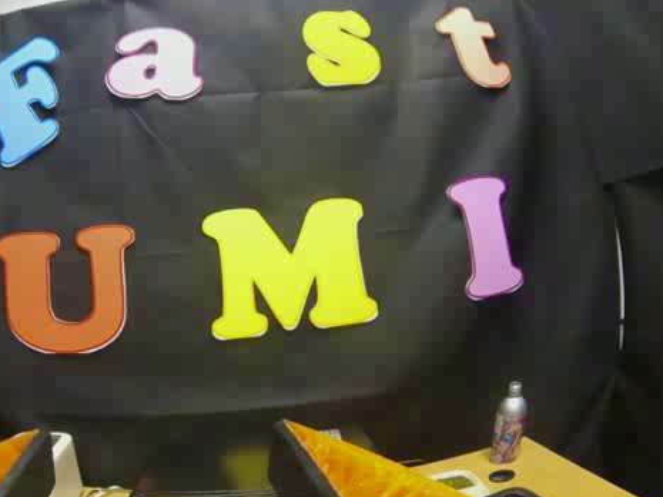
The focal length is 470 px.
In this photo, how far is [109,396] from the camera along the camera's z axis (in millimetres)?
783

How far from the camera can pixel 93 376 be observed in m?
0.782

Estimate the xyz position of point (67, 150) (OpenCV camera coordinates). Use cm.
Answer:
(-55.1, -24.5, 83.2)

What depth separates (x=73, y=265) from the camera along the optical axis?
31.64 inches

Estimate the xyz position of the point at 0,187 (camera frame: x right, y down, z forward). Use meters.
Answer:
(-0.697, -0.153, 0.778)

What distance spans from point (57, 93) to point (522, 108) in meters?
1.115

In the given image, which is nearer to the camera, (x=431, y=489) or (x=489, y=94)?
(x=431, y=489)

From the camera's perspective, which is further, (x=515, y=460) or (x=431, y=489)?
(x=515, y=460)

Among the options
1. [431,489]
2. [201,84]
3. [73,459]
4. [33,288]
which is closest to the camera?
[431,489]

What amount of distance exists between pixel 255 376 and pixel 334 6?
1018 mm

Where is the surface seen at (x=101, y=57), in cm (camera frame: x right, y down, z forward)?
(-49.8, -51.5, 87.4)

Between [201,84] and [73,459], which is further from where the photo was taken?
[201,84]

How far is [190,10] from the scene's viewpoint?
947 mm

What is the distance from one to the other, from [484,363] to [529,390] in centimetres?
14.8

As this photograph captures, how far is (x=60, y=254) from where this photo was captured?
0.797 meters

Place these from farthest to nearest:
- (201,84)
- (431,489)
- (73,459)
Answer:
(201,84) → (73,459) → (431,489)

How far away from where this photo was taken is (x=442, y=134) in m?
1.001

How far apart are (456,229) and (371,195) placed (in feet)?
0.672

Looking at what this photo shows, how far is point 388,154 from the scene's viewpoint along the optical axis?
3.243 ft

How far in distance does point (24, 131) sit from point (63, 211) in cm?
24.1

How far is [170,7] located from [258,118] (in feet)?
1.385

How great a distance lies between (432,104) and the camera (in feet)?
3.326

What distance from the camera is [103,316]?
2.640ft
